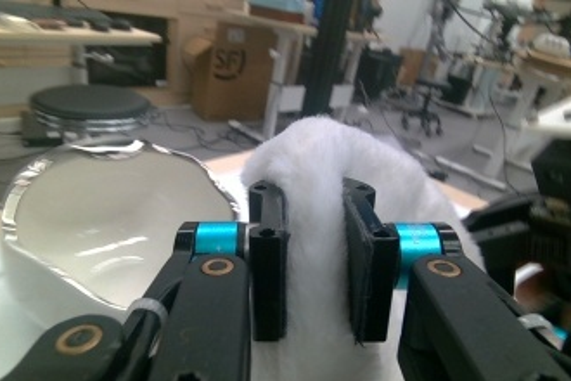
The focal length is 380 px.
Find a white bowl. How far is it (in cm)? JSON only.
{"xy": [101, 203], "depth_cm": 25.9}
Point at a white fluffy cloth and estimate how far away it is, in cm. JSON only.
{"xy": [322, 376], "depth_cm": 9.2}
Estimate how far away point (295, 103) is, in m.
2.442
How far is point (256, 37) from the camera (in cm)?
257.3
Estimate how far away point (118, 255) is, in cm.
27.2
